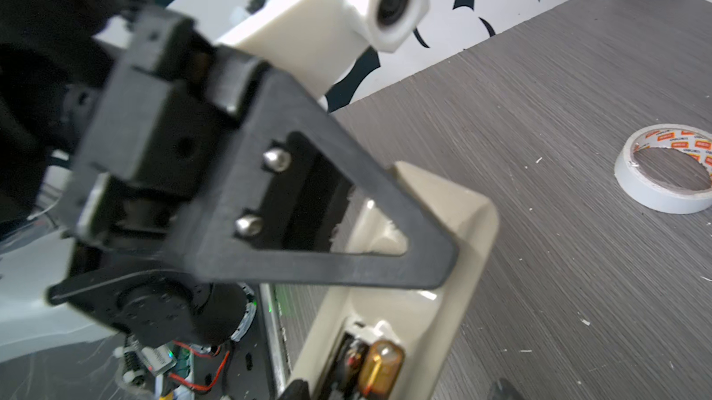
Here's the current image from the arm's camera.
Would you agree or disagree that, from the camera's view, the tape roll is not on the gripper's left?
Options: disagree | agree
agree
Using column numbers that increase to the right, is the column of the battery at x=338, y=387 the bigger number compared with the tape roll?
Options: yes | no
no
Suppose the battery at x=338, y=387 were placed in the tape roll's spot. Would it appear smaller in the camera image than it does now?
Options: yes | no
yes
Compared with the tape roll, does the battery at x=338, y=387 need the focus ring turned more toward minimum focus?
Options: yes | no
yes
